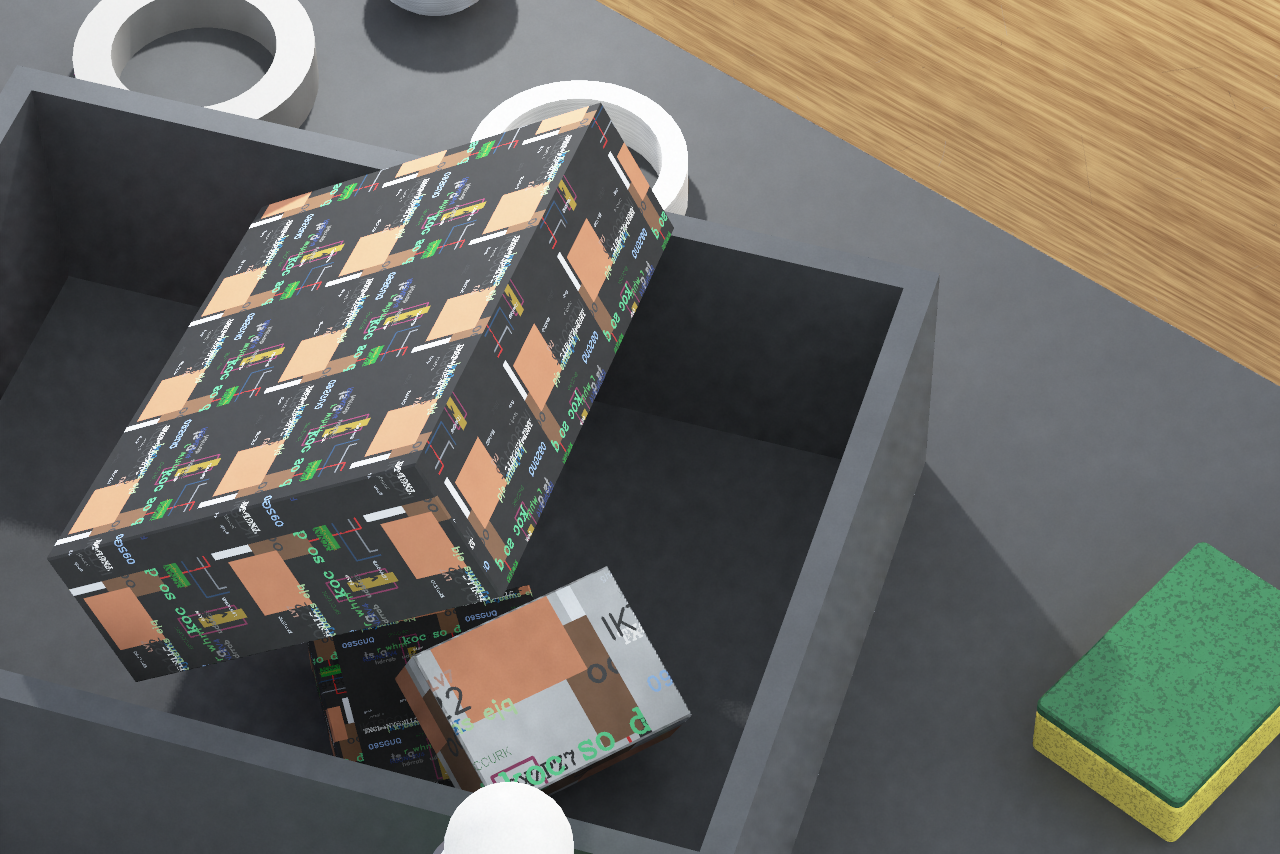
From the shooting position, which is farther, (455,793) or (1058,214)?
(1058,214)

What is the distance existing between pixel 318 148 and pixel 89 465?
17.2 centimetres

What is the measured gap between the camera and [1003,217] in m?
2.22

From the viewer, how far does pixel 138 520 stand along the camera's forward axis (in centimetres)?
134.9

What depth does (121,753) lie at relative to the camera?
53.10 inches

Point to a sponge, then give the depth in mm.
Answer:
[1172,694], 1448 mm

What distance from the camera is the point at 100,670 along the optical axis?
4.908ft

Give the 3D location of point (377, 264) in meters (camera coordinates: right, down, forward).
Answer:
(-0.102, -0.063, 1.427)

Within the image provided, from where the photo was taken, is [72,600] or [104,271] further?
[104,271]

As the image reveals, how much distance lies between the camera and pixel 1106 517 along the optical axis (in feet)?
5.06

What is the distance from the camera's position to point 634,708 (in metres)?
1.43

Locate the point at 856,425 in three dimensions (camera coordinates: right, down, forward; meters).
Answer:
(0.083, -0.001, 1.421)

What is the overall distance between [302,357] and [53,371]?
240mm

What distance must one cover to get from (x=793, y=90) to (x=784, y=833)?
0.94 metres

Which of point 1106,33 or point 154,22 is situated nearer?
point 154,22

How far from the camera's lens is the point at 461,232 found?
1.41 m

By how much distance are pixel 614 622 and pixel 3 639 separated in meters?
0.26

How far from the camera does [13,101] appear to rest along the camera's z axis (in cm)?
153.7
